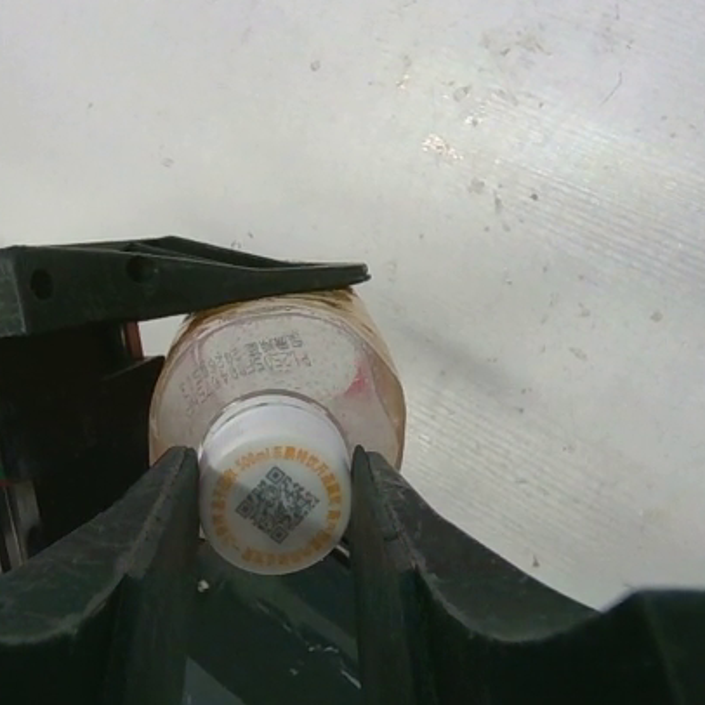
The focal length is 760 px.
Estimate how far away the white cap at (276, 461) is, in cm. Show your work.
Physical size ~ 3.3 cm
Edge pixels: (276, 395), (276, 573)
Size in the image = 573 - 395 = 178 px
Depth = focal length * physical size / size in the image = 760 * 3.3 / 178 = 14.1 cm
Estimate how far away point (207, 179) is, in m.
0.529
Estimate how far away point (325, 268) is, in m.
0.241
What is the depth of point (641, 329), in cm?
41.0
